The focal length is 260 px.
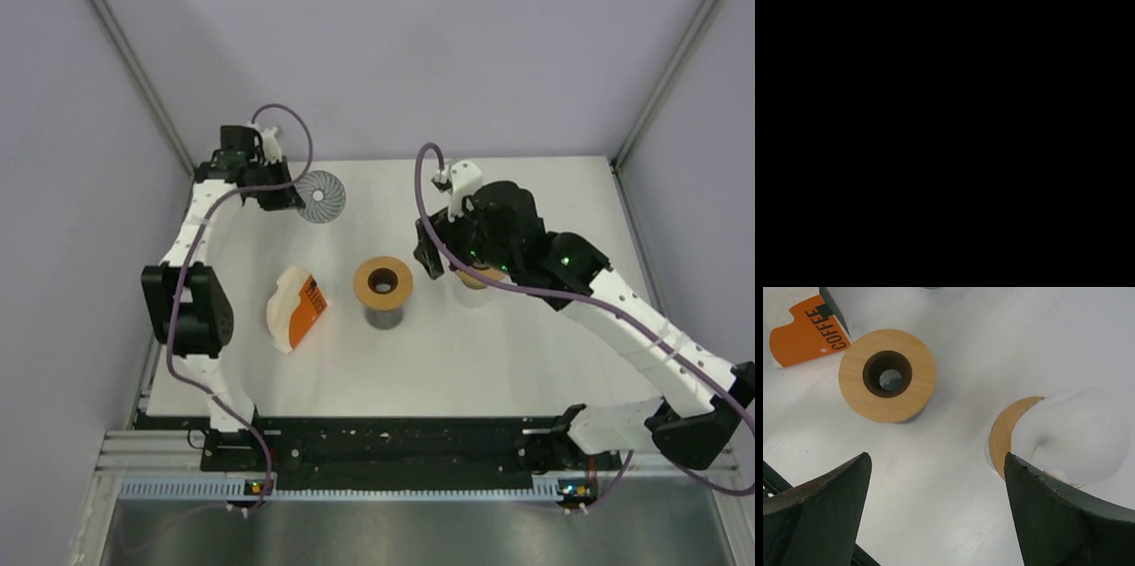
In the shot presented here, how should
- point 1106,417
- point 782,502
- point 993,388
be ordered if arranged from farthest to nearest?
point 993,388 > point 1106,417 > point 782,502

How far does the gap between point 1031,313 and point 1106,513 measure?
0.493 metres

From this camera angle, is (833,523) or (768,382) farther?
(768,382)

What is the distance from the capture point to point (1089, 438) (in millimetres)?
226

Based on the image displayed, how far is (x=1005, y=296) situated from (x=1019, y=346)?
10.3 cm

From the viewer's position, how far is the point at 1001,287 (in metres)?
0.489

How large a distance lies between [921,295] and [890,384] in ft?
0.766

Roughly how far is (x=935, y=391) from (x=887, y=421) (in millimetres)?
171

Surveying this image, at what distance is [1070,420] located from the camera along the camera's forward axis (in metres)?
0.230

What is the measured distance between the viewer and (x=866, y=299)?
0.474m

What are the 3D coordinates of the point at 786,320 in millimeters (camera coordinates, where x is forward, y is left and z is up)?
(357, 232, 152)

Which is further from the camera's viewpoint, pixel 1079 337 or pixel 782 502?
pixel 1079 337

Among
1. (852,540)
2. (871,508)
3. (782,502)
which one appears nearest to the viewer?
(782,502)

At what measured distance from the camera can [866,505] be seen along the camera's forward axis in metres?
0.426

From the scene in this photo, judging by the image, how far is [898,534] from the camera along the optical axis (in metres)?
0.422

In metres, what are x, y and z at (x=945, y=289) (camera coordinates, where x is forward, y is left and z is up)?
(0.484, 0.007, 0.263)

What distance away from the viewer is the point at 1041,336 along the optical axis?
18.91 inches

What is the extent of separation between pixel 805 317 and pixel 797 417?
0.562 feet

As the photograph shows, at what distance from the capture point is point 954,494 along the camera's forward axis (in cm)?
43.6

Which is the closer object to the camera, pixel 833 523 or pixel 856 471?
pixel 833 523

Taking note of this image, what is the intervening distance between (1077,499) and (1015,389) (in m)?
0.399

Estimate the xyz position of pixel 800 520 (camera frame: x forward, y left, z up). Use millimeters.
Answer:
(72, 42, -27)

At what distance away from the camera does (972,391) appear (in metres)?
0.461
